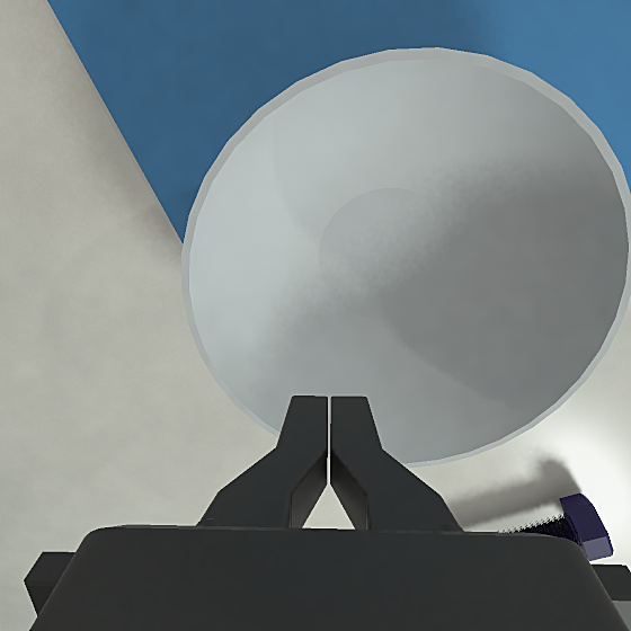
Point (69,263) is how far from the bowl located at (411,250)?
Estimated: 0.174 m.
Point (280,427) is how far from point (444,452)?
Estimated: 0.075 m.
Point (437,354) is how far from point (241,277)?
Estimated: 0.105 m.
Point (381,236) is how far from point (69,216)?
Estimated: 0.153 m.
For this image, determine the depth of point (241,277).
That's 0.202 m.
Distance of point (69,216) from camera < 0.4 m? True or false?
True
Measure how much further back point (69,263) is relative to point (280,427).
Close to 0.030 m.
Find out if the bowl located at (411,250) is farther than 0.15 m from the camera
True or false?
True
